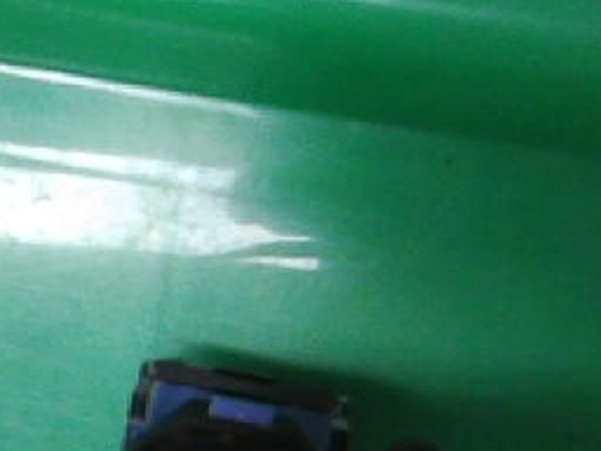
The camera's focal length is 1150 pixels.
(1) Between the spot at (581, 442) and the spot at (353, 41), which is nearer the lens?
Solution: It looks like the spot at (353, 41) is nearer.
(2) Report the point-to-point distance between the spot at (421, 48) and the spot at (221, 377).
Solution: I get 5.2 cm.
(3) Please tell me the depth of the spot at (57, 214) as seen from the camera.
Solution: It's about 18.1 cm away.
